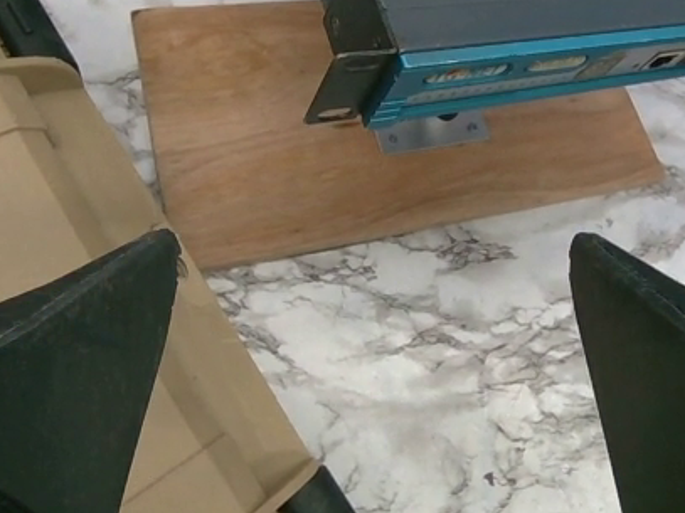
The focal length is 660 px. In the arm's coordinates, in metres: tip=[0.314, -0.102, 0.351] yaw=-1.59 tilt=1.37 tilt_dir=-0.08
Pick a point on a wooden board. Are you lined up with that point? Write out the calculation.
Wooden board: pixel (260, 185)
Going straight down, the gripper lands at: (239, 420)
Error right in the picture ≈ -0.005 m (measured parallel to the ground, though from here the point appears right of the landing spot)
Error up in the picture ≈ 0.165 m
Picture right, in the arm's axes = (cos(yaw), sin(yaw)) = (cos(-1.59), sin(-1.59)) = (-0.019, -1.000)
Picture up, in the arm's axes = (-sin(yaw), cos(yaw)) = (1.000, -0.019)
Move = error right * picture right + error up * picture up = -0.005 * (-0.019, -1.000) + 0.165 * (1.000, -0.019) = (0.165, 0.002) m
Target = tip + move = (0.314, -0.102) + (0.165, 0.002) = (0.479, -0.100) m
Distance to move = sqrt(0.165^2 + 0.002^2) = 0.165 m
Lined up (within 0.02 m)? 0.165 >= 0.02, so no
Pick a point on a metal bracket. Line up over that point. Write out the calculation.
Metal bracket: pixel (428, 132)
Going straight down, the gripper lands at: (239, 420)
Error right in the picture ≈ 0.128 m
Error up in the picture ≈ 0.231 m
Picture right, in the arm's axes = (cos(yaw), sin(yaw)) = (cos(-1.59), sin(-1.59)) = (-0.019, -1.000)
Picture up, in the arm's axes = (-sin(yaw), cos(yaw)) = (1.000, -0.019)
Move = error right * picture right + error up * picture up = 0.128 * (-0.019, -1.000) + 0.231 * (1.000, -0.019) = (0.229, -0.132) m
Target = tip + move = (0.314, -0.102) + (0.229, -0.132) = (0.543, -0.234) m
Distance to move = sqrt(0.229^2 + (-0.132)^2) = 0.264 m
Lined up before the move (within 0.02 m)? 0.264 >= 0.02, so no
